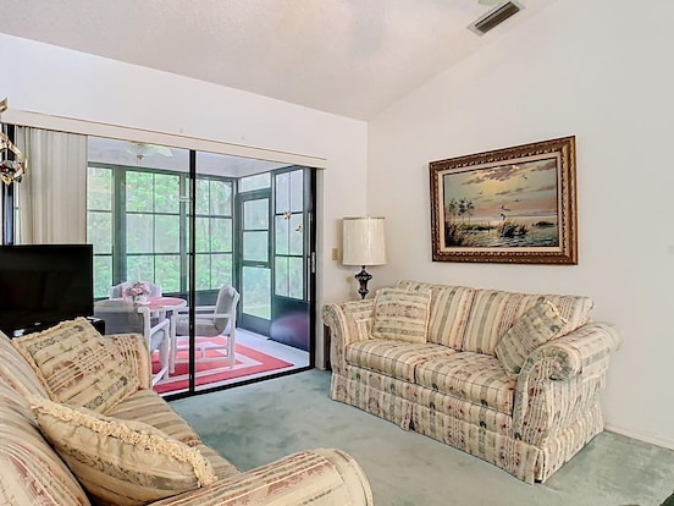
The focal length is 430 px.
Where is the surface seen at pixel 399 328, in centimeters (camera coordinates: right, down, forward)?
(50, 60, 345)

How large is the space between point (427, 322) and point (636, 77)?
2.18 m

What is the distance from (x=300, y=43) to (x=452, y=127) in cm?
152

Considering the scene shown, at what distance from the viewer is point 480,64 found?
3.62 m

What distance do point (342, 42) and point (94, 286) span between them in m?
2.59

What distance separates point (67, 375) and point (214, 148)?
218 cm

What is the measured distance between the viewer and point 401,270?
4.31 meters

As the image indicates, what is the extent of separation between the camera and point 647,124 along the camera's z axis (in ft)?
9.15

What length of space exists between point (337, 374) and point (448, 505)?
1492 mm

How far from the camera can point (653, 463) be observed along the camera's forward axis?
2.51 meters

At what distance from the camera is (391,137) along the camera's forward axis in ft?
14.3

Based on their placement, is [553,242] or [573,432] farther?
[553,242]

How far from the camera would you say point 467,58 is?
146 inches

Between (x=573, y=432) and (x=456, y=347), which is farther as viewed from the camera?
(x=456, y=347)

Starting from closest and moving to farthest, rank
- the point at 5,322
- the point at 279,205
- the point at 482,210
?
1. the point at 5,322
2. the point at 482,210
3. the point at 279,205

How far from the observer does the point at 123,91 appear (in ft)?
10.00

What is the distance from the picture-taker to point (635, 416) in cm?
287

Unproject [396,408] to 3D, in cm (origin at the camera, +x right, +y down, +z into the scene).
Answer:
(41, 107, 299)

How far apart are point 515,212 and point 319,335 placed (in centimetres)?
219

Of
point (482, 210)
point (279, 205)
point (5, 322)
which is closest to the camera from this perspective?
point (5, 322)

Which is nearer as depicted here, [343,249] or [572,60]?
[572,60]

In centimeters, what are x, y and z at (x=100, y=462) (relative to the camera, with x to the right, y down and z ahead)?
(-53, 47, 95)

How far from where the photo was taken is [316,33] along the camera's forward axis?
3104 mm
